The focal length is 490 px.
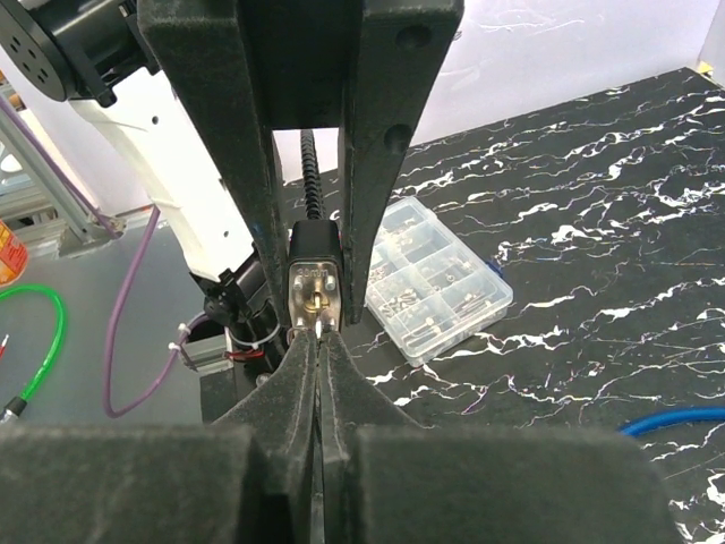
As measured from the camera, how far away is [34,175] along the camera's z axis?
66.1 cm

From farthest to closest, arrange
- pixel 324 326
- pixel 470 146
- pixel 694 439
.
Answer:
pixel 470 146, pixel 694 439, pixel 324 326

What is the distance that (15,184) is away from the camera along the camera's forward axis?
847 millimetres

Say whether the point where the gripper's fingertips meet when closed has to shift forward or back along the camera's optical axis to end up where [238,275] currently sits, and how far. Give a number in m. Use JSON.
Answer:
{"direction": "forward", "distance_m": 0.325}

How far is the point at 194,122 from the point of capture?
12.4 centimetres

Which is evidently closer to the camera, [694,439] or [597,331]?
[694,439]

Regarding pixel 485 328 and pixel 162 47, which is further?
pixel 485 328

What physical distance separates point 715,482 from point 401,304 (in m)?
0.316

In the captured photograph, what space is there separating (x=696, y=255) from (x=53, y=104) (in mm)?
835

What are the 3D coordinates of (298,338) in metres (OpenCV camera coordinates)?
(-0.017, 0.018, 0.132)

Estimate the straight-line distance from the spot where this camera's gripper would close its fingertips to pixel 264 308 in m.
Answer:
0.384

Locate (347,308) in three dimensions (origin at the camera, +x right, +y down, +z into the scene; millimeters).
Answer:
(-6, 14, 183)

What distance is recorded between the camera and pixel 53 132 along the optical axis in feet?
2.183

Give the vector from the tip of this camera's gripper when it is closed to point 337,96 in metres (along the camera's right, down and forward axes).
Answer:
(0.011, -0.075, 0.010)

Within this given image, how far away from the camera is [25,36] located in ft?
0.960

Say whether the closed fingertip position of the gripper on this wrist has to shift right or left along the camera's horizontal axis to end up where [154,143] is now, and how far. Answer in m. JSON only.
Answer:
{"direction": "left", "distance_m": 0.144}

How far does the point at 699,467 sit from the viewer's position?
445 millimetres

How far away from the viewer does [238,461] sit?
34 millimetres

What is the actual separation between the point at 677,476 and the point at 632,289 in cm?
20.5

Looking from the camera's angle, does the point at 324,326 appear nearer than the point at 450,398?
Yes

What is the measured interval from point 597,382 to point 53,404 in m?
0.617

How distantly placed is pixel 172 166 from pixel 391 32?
0.329 meters

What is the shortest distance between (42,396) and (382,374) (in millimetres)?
423

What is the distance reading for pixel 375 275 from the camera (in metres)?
0.584

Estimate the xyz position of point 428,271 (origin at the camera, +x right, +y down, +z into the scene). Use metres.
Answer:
(0.075, 0.000, 0.577)

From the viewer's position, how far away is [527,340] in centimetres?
54.6

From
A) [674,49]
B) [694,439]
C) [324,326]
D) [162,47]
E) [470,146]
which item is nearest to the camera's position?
[162,47]
